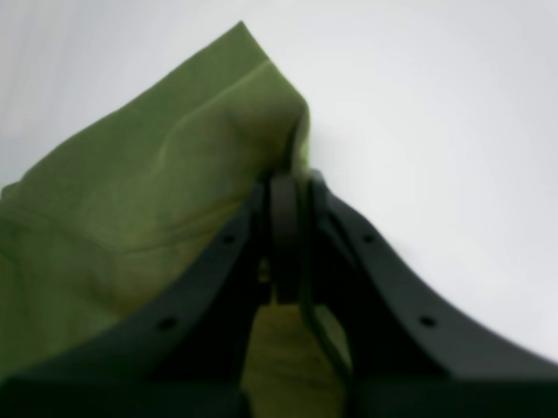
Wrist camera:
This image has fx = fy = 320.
**What depth does the camera see the spot at pixel (429,312) at? (in centimeters) Answer in a sentence.**
Seen from the camera, the spot at pixel (429,312) lies at a depth of 5.7 cm.

**So how far is the spot at pixel (232,262) from the spot at pixel (419,299)? (in centimeters) Answer in a sentence.**
A string stretched from the spot at pixel (232,262) to the spot at pixel (419,299) would measure 4.1 cm.

**Quick one: depth of the spot at pixel (419,299)? (in centimeters) Answer in a sentence.**
The range from the camera to the spot at pixel (419,299) is 6.0 cm.

